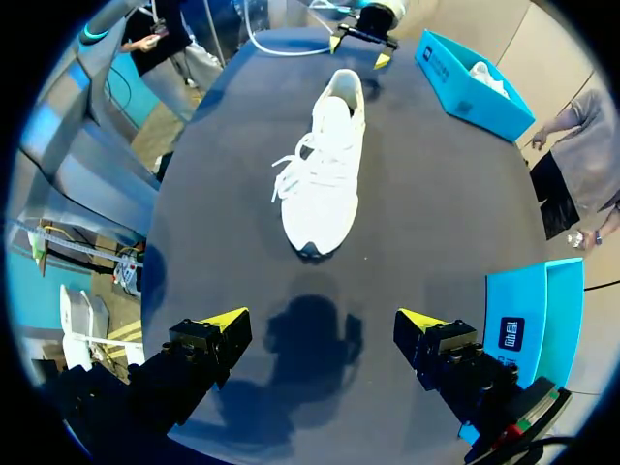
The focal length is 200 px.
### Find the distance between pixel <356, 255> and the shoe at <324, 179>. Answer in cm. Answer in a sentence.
It comes to 11.8cm.

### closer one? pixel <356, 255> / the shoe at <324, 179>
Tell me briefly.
the shoe at <324, 179>

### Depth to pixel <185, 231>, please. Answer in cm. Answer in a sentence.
I'd estimate 29.2cm.

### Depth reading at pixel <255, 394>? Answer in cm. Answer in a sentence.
I'd estimate 23.3cm.

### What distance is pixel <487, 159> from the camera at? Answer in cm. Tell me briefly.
Roughly 35.5cm.

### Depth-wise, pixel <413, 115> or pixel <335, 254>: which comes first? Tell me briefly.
Looks like pixel <335, 254>.

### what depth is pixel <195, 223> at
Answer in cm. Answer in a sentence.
It's roughly 29.6cm from the lens.

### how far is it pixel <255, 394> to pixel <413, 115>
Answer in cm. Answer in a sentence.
I get 62.2cm.

